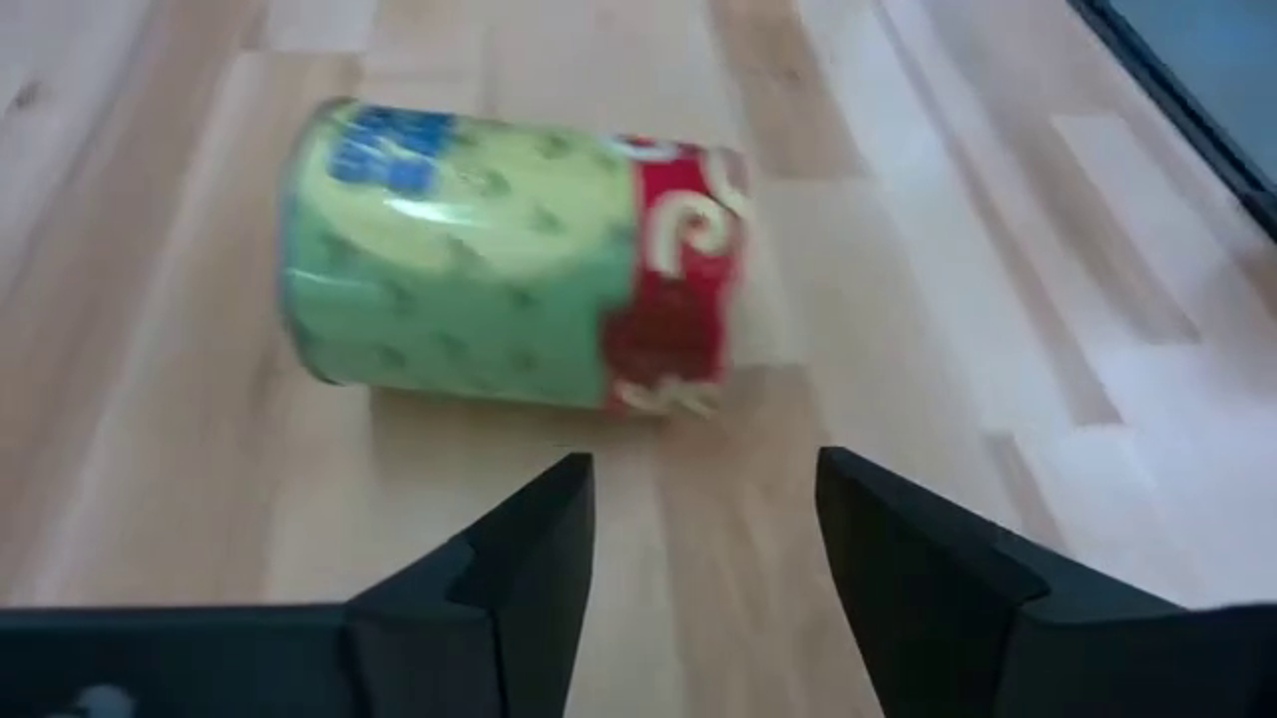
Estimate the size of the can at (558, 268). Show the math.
Real size ≈ 8.4 cm
Edges: (281, 233), (732, 290)
Size in pixels = √((732 - 281)² + (290 - 233)²) = 455 px
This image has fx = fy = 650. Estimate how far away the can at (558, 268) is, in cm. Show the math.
Depth = focal length · real size / size in pixels = 650 · 8.4 / 455 = 12.0 cm
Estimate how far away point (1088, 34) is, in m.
0.299
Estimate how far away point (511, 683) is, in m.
0.063
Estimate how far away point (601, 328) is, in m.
0.122
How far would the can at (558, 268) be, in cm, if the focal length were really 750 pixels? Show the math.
Depth = focal length · real size / size in pixels = 750 · 8.4 / 455 = 13.8 cm
